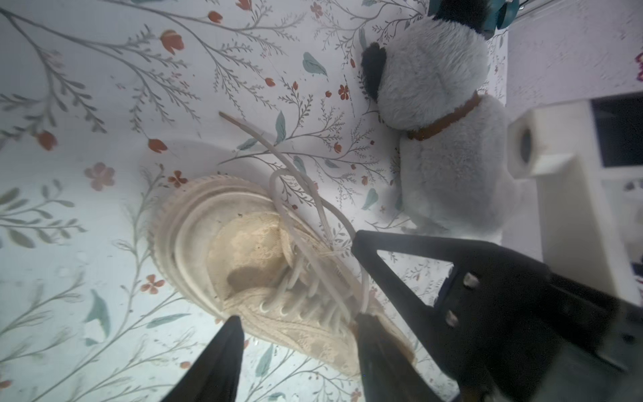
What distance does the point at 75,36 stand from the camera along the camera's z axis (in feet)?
0.45

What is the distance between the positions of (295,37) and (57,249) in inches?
9.32

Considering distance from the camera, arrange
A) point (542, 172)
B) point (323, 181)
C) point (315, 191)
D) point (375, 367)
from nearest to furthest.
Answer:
point (375, 367) → point (542, 172) → point (315, 191) → point (323, 181)

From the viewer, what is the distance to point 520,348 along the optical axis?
0.10 m

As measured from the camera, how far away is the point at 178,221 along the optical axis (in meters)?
0.14

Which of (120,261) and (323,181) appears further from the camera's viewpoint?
(323,181)

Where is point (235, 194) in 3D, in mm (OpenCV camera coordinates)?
(-46, -3, 146)

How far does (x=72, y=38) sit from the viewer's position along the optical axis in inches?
5.41

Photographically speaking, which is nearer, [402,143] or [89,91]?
[89,91]

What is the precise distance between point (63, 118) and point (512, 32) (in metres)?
0.81

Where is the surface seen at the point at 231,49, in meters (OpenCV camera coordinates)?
(-0.060, -0.115, 0.184)

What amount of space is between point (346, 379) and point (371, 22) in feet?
1.29

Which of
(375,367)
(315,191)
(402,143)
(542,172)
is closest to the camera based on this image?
(375,367)

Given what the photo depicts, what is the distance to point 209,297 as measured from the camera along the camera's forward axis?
0.14 m

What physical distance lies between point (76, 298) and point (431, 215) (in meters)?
0.32

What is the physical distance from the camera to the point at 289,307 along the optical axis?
0.512ft

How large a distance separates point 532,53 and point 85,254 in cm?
81.9

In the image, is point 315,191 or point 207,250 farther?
point 315,191

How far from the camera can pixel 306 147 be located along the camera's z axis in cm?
22.4

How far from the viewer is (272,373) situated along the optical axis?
0.716ft

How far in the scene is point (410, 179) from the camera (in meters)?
0.27

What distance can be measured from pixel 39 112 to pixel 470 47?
331mm

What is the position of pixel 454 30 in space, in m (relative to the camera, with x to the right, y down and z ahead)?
(0.140, -0.148, 0.211)
